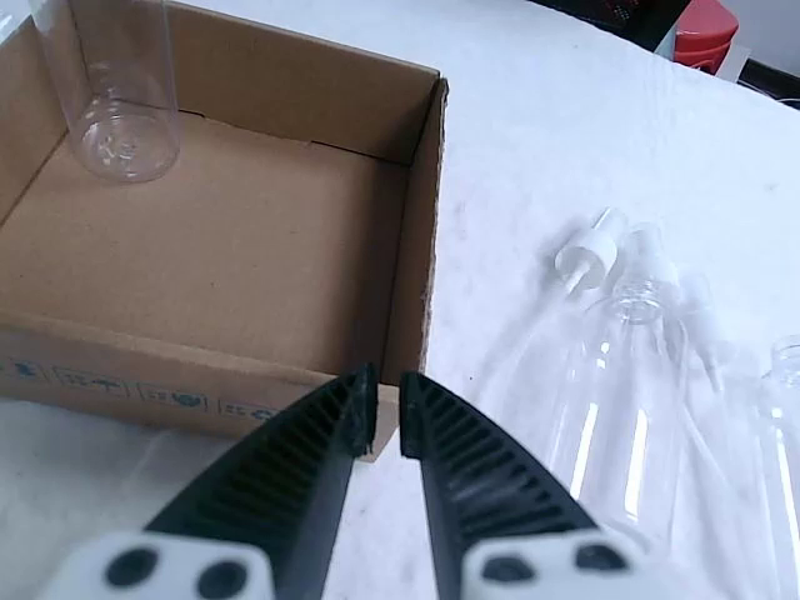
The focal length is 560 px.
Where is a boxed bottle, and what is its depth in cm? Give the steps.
Pixel: (119, 88)
Edge pixels: (57, 93), (173, 83)
Apparent size = sqrt((173 - 57)^2 + (93 - 83)^2) = 116 px
Actual size ≈ 5.3 cm
Depth = focal length * actual size / apparent size = 560 * 5.3 / 116 = 25.6 cm
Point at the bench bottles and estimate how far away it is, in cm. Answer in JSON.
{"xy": [625, 414], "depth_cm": 26.3}
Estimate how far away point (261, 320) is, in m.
0.267
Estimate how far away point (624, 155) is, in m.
0.376
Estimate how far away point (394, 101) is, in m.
0.306
